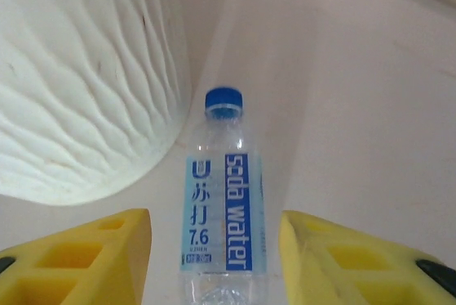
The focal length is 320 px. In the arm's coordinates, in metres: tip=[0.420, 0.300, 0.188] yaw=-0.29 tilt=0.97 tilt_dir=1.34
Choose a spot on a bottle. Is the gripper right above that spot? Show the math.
Bottle: pixel (224, 261)
Spot straight below the gripper: (229, 256)
Error right in the picture ≈ -0.003 m
Error up in the picture ≈ -0.002 m
Picture right, in the arm's axes = (cos(yaw), sin(yaw)) = (cos(-0.29), sin(-0.29)) = (0.958, -0.286)
Picture up, in the arm's axes = (-sin(yaw), cos(yaw)) = (0.286, 0.958)
Move = error right · picture right + error up · picture up = -0.003 · (0.958, -0.286) + (-0.002) · (0.286, 0.958) = (-0.003, -0.001) m
New position = tip + move = (0.420, 0.300) + (-0.003, -0.001) = (0.417, 0.299) m
Length of the move = √((-0.003)² + (-0.001)²) = 0.003 m
Lined up (within 0.02 m)? 0.003 < 0.02, so yes
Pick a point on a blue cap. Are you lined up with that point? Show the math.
Blue cap: pixel (224, 104)
Spot straight below the gripper: (229, 256)
Error right in the picture ≈ -0.003 m
Error up in the picture ≈ 0.115 m
Picture right, in the arm's axes = (cos(yaw), sin(yaw)) = (cos(-0.29), sin(-0.29)) = (0.958, -0.286)
Picture up, in the arm's axes = (-sin(yaw), cos(yaw)) = (0.286, 0.958)
Move = error right · picture right + error up · picture up = -0.003 · (0.958, -0.286) + 0.115 · (0.286, 0.958) = (0.030, 0.111) m
New position = tip + move = (0.420, 0.300) + (0.030, 0.111) = (0.450, 0.411) m
Length of the move = √(0.030² + 0.111²) = 0.115 m
Lined up (within 0.02 m)? 0.115 ≥ 0.02, so no
